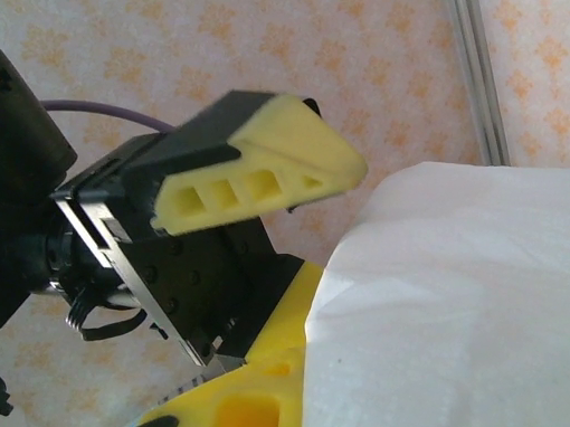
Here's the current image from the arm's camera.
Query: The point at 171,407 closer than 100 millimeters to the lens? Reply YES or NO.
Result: YES
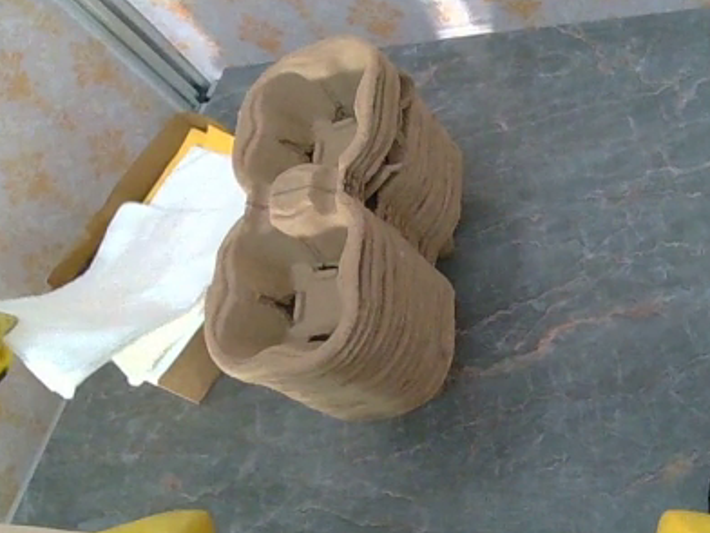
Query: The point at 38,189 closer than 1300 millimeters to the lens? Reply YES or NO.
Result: YES
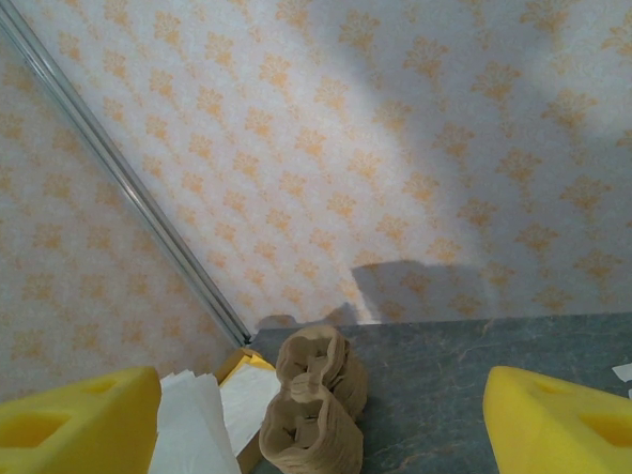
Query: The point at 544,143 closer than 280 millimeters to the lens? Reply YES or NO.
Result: NO
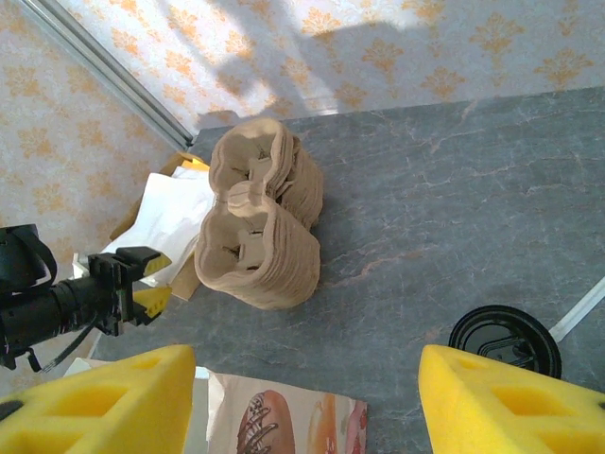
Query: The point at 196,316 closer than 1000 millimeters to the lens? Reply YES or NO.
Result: YES
